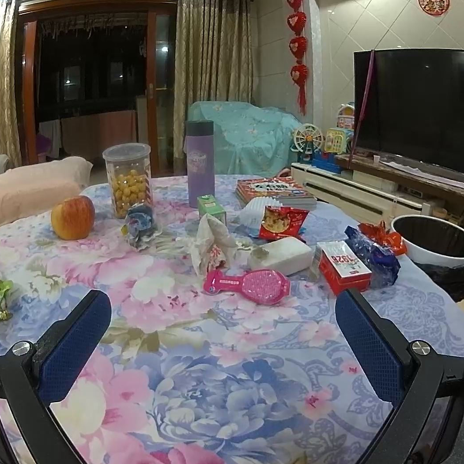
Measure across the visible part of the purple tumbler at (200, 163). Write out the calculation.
True size ≈ 5.9 cm
Endpoints: (186, 164), (213, 163)
Size in pixels = √((213 − 186)² + (164 − 163)²) = 27 px
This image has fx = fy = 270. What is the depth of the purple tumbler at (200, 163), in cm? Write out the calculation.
Depth = focal length × true size / size in pixels = 270 × 5.9 / 27 = 59.0 cm
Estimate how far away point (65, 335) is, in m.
0.071
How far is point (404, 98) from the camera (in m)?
1.247
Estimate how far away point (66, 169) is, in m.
1.784
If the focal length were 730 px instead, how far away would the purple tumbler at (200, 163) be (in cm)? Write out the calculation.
Depth = focal length × true size / size in pixels = 730 × 5.9 / 27 = 159.5 cm
